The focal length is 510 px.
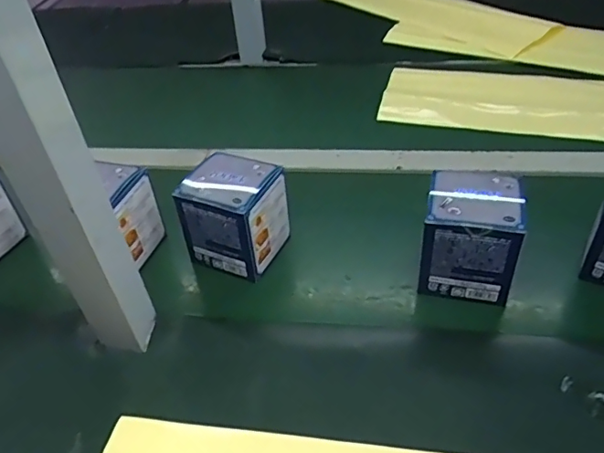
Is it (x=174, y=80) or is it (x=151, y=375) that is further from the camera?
(x=174, y=80)

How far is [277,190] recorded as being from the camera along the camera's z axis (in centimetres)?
51.8

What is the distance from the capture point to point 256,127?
98.7 centimetres

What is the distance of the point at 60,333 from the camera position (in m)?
0.47

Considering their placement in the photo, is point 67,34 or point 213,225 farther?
point 67,34

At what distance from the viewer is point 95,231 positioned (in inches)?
14.87

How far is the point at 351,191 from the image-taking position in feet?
2.20

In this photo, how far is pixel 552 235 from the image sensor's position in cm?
74.7

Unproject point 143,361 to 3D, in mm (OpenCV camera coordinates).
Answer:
(-141, 120, 456)

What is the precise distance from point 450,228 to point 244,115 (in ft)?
2.04

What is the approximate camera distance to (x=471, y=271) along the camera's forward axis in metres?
0.46

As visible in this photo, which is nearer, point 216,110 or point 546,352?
point 546,352

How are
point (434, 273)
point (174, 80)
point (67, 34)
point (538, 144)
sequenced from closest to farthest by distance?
1. point (434, 273)
2. point (538, 144)
3. point (174, 80)
4. point (67, 34)

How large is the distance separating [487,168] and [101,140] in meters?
0.76

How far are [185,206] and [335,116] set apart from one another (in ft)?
1.58

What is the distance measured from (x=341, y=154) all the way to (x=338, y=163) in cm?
1.3

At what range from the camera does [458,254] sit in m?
0.45

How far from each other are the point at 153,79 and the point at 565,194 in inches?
28.42

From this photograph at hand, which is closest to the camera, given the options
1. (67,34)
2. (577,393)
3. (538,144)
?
(577,393)

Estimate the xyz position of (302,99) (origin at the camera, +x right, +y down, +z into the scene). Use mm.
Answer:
(0, -227, 915)

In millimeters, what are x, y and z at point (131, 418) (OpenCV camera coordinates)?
(-137, 154, 411)

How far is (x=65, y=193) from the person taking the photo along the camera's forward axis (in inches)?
13.43

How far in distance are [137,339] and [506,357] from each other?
0.32m
